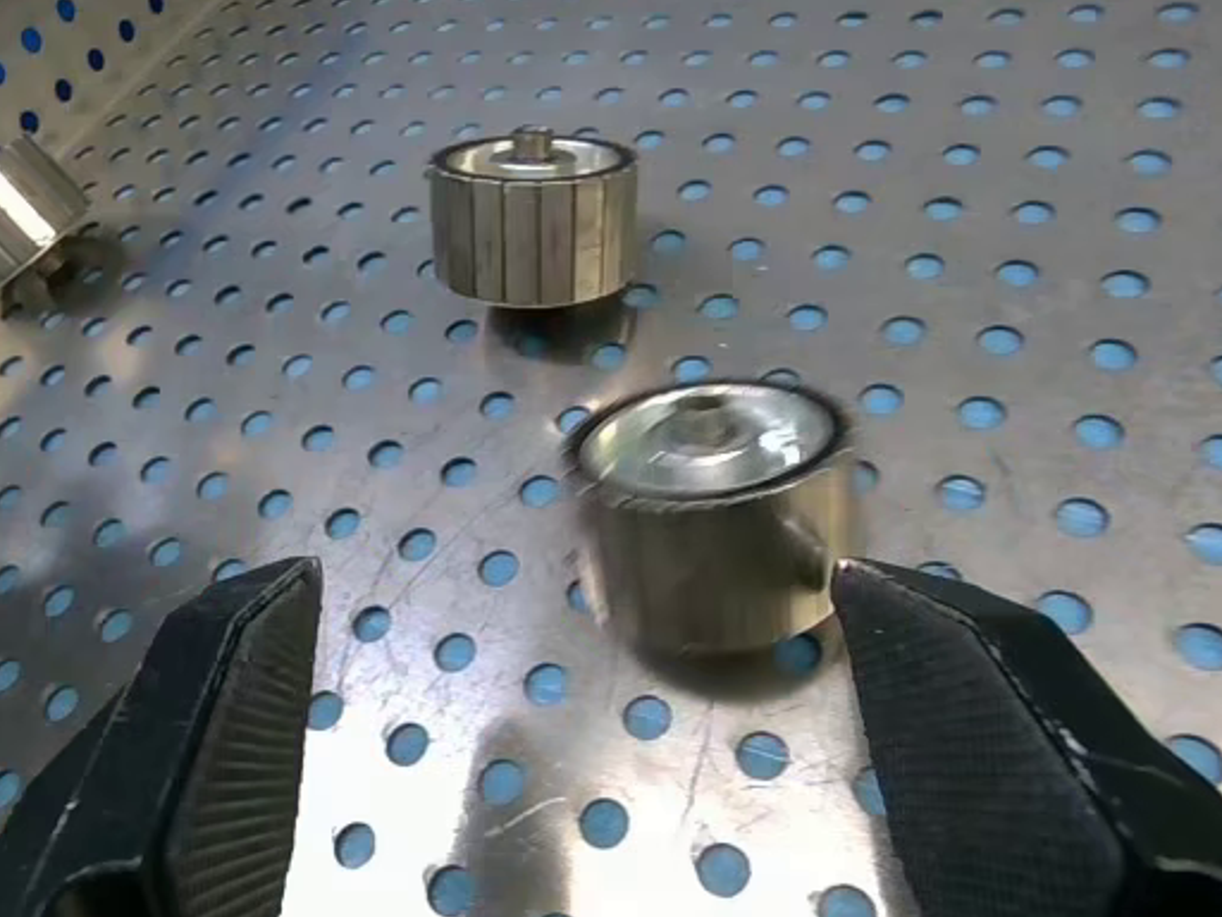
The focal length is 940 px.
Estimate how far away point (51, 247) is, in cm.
22.7
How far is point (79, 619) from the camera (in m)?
0.168
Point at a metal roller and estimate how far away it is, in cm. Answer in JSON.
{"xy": [714, 519], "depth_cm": 11.5}
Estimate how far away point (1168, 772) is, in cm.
6.2
